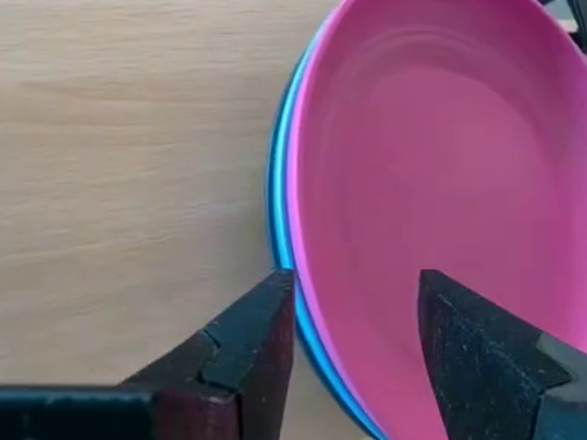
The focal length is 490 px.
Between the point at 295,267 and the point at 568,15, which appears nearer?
the point at 295,267

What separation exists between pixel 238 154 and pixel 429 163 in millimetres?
80

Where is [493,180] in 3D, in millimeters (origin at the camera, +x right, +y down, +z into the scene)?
(91, -18, 215)

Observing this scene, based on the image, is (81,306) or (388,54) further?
(388,54)

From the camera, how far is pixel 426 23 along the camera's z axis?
0.19 m

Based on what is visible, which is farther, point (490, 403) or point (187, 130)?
point (187, 130)

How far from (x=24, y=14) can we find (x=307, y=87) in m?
0.09

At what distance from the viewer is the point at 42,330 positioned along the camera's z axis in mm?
147

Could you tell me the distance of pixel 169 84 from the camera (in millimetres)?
171

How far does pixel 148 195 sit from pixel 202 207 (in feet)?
0.06

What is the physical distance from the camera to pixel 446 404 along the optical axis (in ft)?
0.29

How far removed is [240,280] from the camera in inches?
6.84

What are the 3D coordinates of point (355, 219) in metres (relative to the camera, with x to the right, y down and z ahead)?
(0.023, 0.000, 0.180)

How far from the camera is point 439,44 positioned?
0.654ft

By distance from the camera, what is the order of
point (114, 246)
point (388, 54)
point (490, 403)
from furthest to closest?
1. point (388, 54)
2. point (114, 246)
3. point (490, 403)

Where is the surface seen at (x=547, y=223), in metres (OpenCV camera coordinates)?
(0.121, 0.002, 0.224)

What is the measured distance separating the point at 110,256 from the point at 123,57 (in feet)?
0.22

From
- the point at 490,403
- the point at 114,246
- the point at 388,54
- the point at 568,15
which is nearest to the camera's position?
the point at 490,403

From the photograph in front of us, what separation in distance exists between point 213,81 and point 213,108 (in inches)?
0.41

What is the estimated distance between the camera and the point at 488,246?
0.682 ft

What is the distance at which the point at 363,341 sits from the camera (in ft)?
0.54

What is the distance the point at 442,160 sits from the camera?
0.20 metres

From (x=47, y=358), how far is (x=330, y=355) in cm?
8.4
